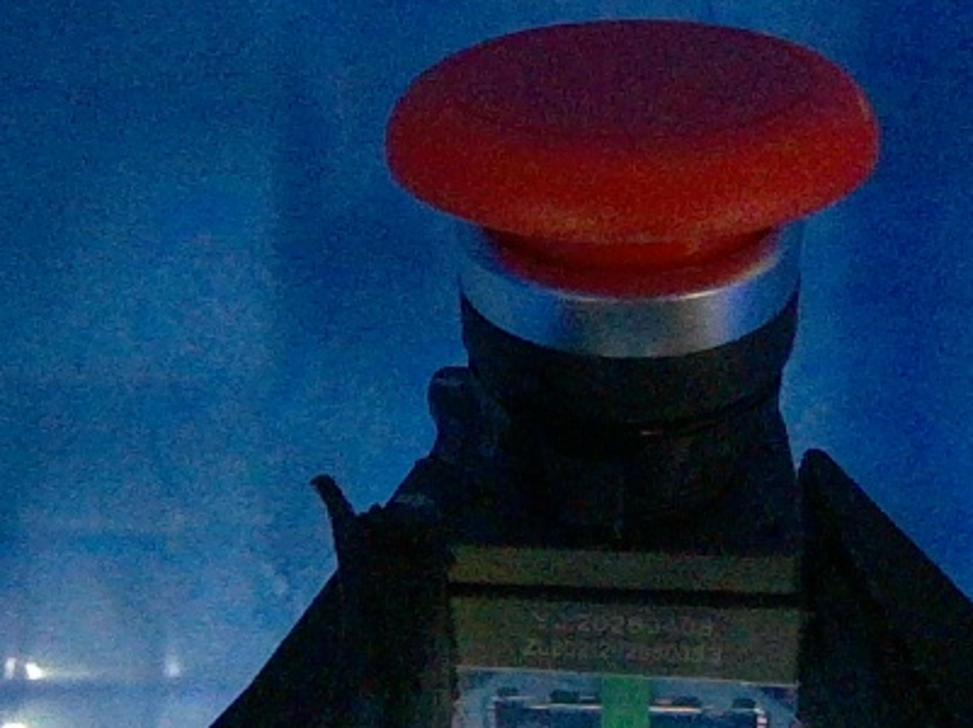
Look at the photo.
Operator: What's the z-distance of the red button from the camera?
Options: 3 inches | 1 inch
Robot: 3 inches
